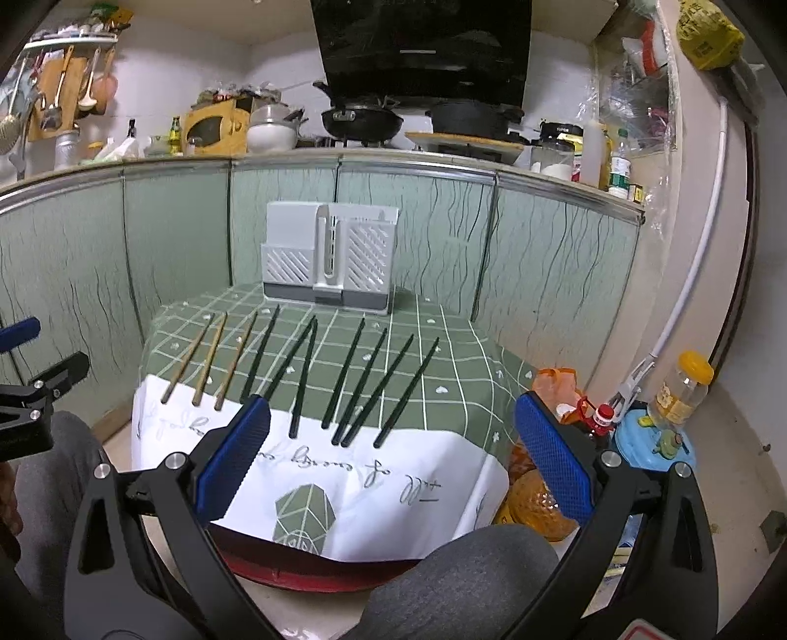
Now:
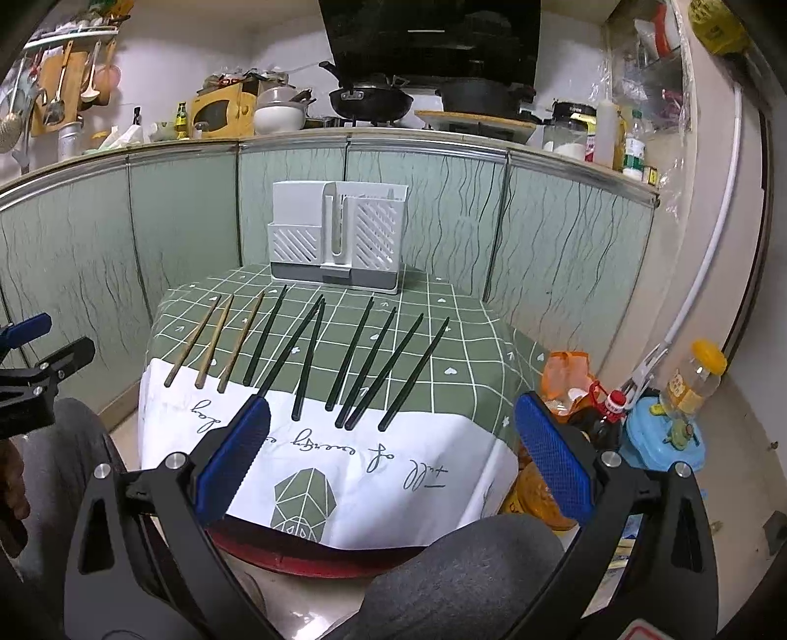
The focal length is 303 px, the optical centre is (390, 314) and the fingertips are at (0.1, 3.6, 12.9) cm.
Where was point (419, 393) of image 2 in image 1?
[412, 411]
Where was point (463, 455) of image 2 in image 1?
[456, 470]
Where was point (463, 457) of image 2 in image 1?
[456, 472]
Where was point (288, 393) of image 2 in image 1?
[285, 412]
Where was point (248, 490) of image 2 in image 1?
[249, 505]
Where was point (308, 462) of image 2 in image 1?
[307, 478]
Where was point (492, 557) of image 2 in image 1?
[489, 564]
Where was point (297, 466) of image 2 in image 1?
[297, 482]
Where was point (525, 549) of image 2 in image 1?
[521, 556]
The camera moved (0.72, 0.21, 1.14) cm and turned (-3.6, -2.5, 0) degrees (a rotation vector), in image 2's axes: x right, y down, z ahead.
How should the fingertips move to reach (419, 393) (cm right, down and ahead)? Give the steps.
Same point in image 1: (412, 411)
Lens distortion: small
With the camera's turn undone = (412, 411) rotated by (3.6, 2.5, 0) degrees = (425, 391)
Disparity in x = 425 − 419 = 6 px, too small to triangulate
Depth ≈ 32.0 cm
Right of the camera ≈ 3.2 cm
Down from the camera ≈ 8.5 cm
From the fingertips = (right, down, depth) − fingertips = (3.2, 8.5, 32.0) − (0.1, 3.6, 12.9) = (3.1, 4.9, 19.1) cm
Between the fingers? no
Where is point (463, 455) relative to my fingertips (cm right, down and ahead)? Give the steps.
Same point in image 1: (456, 470)
Lens distortion: too large to triangulate
Depth ≈ 28.3 cm
Right of the camera ≈ 7.6 cm
Down from the camera ≈ 14.6 cm
From the fingertips = (right, down, depth) − fingertips = (7.6, 14.6, 28.3) − (0.1, 3.6, 12.9) = (7.5, 11.0, 15.4) cm
Between the fingers? no
